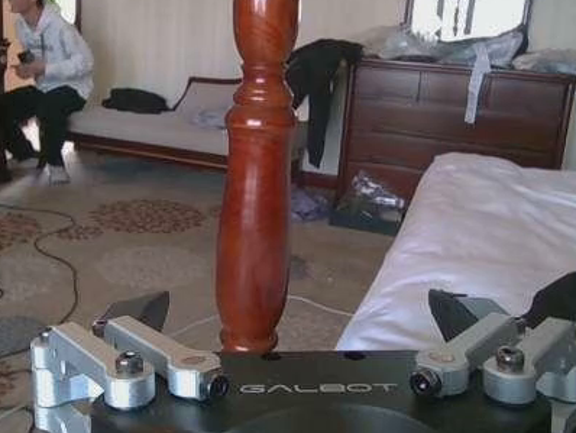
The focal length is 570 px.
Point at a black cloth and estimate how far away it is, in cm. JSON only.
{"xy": [25, 102], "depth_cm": 345.5}
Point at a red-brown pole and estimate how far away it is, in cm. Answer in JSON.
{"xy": [253, 246], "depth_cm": 70.6}
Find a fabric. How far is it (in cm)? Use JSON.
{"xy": [54, 39], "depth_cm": 351.2}
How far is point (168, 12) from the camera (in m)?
4.060
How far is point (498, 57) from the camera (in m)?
2.986
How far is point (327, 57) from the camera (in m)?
2.920
